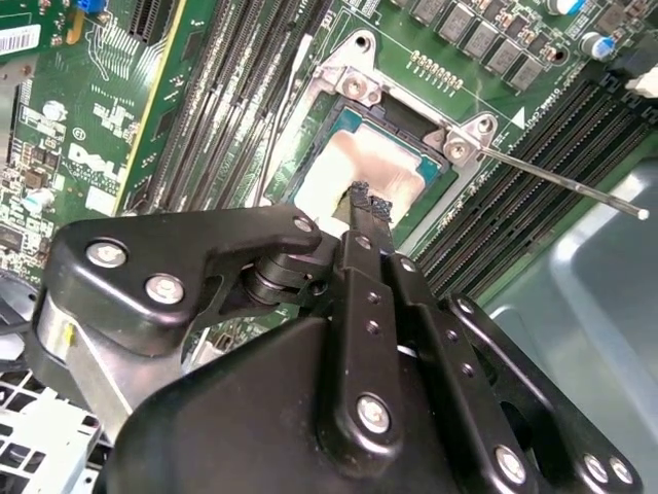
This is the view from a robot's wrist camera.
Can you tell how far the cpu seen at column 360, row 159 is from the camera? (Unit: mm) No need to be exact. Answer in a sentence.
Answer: The distance between the lens and the cpu seen at column 360, row 159 is 158 mm.
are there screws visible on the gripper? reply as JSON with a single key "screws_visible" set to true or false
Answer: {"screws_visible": true}
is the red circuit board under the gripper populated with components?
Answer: Yes, but the board is green, not red.
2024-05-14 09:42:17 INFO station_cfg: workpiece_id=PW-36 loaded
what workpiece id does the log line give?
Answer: PW-36
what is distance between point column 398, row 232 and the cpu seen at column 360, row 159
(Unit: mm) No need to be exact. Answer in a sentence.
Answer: As the crow flies, point column 398, row 232 to the cpu seen at column 360, row 159 is 41 mm.
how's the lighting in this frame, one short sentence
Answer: The scene is brightly lit, with some glare on the shiny metal surfaces.
